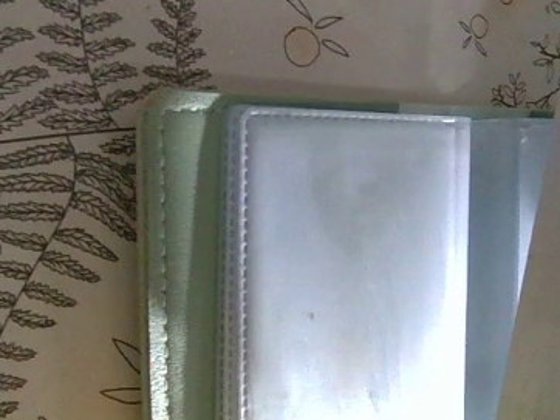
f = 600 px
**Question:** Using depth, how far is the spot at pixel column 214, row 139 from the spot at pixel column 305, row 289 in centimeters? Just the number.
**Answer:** 3.2

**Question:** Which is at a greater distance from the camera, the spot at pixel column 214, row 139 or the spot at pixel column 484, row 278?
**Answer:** spot at pixel column 484, row 278

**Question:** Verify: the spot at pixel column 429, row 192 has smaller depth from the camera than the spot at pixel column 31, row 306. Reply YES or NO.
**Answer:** NO

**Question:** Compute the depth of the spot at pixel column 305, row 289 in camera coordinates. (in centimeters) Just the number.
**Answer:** 11.1

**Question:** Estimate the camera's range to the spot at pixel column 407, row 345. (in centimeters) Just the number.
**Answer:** 12.5

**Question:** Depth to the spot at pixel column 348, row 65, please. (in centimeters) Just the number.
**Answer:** 12.9

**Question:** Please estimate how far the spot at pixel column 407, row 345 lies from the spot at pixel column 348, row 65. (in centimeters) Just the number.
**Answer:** 5.9

